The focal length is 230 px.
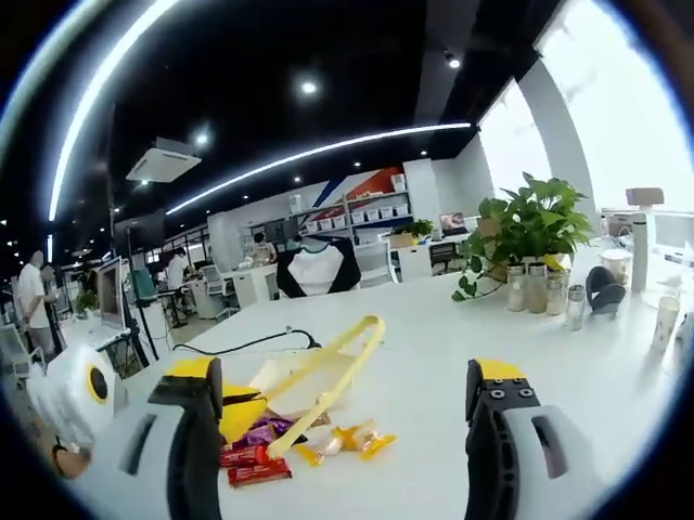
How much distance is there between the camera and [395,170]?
4.678 metres

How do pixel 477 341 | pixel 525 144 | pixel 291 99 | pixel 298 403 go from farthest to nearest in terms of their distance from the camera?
1. pixel 291 99
2. pixel 525 144
3. pixel 477 341
4. pixel 298 403

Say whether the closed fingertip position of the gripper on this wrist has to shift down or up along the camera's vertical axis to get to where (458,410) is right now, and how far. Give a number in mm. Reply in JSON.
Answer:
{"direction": "down", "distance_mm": 166}

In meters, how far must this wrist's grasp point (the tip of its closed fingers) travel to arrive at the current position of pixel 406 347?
0.398

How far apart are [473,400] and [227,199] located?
18.471ft

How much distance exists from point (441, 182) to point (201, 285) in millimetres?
5161

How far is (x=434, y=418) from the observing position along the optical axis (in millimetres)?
242

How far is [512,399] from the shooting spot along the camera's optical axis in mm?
55

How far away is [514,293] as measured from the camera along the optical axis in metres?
0.453

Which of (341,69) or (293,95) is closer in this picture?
(341,69)

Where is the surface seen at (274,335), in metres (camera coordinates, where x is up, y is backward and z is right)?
(-0.215, -0.592, -0.195)

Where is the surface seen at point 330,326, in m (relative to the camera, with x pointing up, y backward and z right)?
(-0.199, -0.645, -0.042)

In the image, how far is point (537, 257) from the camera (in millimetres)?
443

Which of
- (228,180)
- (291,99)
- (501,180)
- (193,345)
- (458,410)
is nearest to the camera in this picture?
(458,410)

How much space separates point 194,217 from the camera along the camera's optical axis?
472.5cm

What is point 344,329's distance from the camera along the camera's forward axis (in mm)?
611

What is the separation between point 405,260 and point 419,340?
92.22 inches

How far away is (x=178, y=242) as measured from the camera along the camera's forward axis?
15.390 feet

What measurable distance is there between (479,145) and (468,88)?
1307mm

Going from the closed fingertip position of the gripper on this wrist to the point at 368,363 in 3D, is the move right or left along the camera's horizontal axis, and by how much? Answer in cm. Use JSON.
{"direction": "right", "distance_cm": 3.6}

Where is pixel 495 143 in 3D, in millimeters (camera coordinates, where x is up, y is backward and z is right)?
(1738, -2562, 2271)

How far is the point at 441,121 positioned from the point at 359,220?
250.7cm

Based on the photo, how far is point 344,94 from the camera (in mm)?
2418

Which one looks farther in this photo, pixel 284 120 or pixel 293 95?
pixel 284 120

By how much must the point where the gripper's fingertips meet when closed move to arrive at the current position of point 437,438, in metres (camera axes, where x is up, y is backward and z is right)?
(-0.173, -0.076, 0.107)

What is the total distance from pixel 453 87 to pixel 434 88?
0.272 m

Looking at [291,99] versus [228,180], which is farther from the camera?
[228,180]
